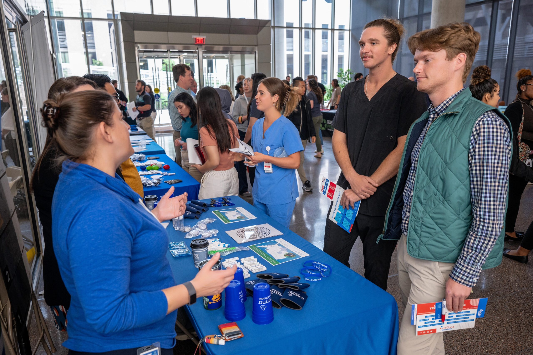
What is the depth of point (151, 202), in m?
2.301
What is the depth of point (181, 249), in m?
1.838
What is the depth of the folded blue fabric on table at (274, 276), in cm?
152.0
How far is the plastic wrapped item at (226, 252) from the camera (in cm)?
181.3
